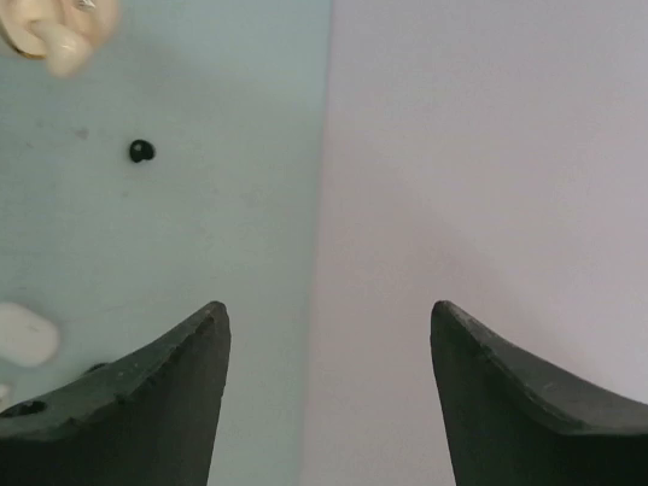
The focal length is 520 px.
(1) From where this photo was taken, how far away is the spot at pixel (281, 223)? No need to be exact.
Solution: roughly 76 centimeters
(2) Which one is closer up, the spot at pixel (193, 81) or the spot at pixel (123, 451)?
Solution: the spot at pixel (123, 451)
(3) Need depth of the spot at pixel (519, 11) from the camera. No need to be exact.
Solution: roughly 73 centimeters
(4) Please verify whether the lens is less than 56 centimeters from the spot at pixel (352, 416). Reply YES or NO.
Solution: NO
